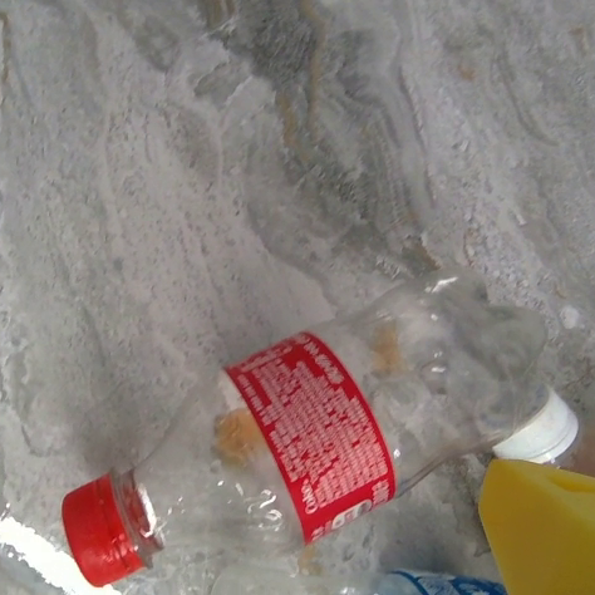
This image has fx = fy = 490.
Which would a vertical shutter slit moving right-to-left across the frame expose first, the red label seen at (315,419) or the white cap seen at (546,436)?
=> The white cap
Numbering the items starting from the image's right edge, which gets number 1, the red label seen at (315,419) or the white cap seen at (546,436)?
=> The white cap
